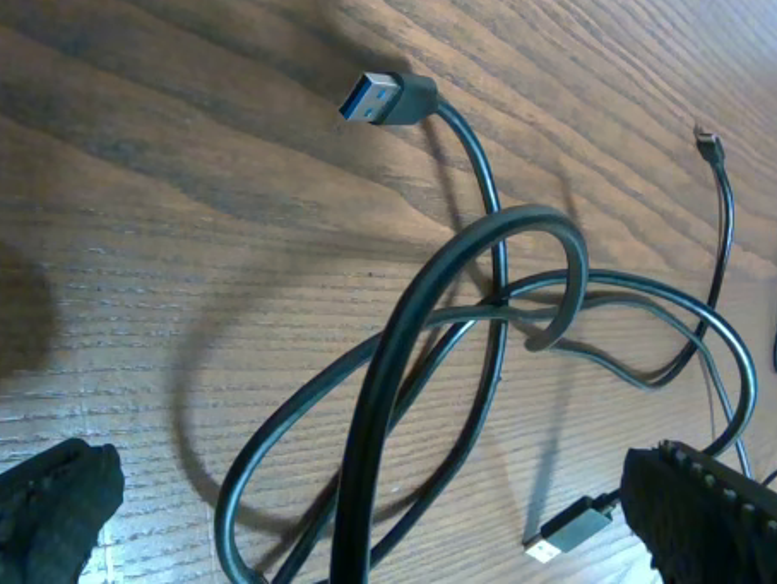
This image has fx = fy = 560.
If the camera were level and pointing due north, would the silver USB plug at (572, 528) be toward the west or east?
east
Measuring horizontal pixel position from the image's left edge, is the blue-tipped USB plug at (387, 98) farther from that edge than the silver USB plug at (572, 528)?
no
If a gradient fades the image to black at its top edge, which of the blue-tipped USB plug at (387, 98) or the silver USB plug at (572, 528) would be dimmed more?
the blue-tipped USB plug
